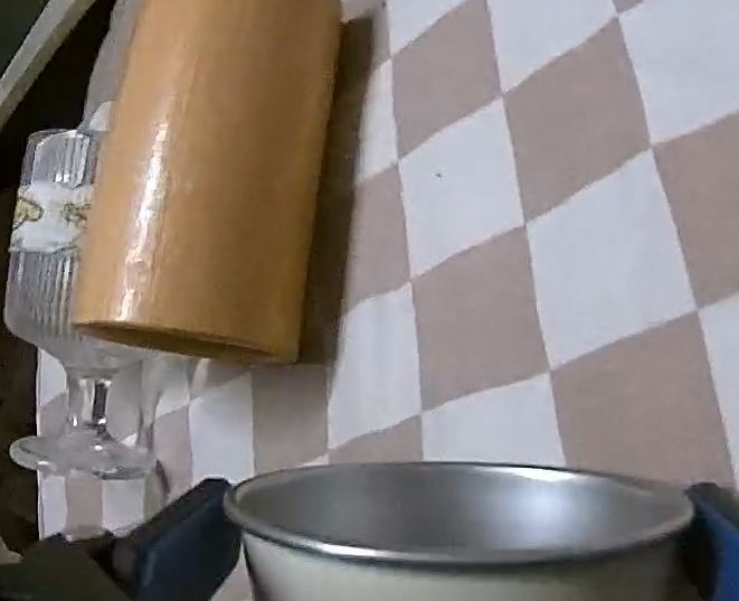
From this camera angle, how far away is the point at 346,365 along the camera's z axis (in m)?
0.242

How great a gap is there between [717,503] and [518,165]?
0.373 ft

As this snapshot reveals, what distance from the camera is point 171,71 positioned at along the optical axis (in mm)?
233

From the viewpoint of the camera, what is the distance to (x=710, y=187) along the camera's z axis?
163 millimetres

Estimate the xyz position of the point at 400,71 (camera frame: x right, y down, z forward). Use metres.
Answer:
(0.009, -0.071, 0.252)

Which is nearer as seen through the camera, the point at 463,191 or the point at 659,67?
the point at 659,67

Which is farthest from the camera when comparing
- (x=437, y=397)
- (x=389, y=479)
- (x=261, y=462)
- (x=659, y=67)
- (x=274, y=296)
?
(x=261, y=462)

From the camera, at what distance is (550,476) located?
0.486ft

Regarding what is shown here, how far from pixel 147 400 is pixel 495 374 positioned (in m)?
0.179

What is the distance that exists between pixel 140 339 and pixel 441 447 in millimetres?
118

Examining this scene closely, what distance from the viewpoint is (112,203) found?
23.3 centimetres

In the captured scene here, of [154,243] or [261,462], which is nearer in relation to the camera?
[154,243]

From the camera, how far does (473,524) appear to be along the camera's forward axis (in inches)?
5.79

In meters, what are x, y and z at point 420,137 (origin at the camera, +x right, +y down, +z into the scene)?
(0.014, -0.047, 0.238)

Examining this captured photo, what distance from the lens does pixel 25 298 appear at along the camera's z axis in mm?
291

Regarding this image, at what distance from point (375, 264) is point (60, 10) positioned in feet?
2.128

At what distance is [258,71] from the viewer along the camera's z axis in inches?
9.27

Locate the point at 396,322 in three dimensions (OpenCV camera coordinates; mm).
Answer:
(7, 6, 230)

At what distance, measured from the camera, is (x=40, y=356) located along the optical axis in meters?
0.439

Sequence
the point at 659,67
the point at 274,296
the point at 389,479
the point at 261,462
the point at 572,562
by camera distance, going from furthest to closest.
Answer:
the point at 261,462
the point at 274,296
the point at 659,67
the point at 389,479
the point at 572,562

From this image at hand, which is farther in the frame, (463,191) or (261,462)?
(261,462)

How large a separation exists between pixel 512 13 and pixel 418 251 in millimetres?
71
